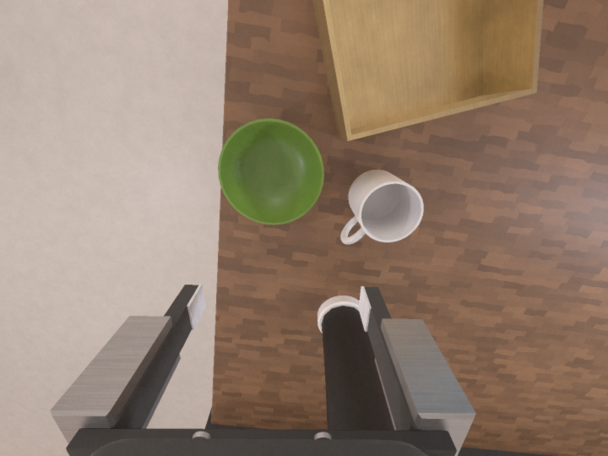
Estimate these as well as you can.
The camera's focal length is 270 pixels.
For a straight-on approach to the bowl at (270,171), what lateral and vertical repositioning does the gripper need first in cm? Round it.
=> Left: 4 centimeters / up: 1 centimeter
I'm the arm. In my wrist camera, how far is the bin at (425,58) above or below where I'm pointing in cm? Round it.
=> Up: 15 centimeters
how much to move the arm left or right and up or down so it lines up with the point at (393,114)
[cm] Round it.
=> Right: 14 centimeters / up: 9 centimeters
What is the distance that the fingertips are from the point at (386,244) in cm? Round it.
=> Approximately 33 centimeters
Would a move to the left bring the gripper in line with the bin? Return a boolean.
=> False
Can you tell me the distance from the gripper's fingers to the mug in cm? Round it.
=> Approximately 30 centimeters
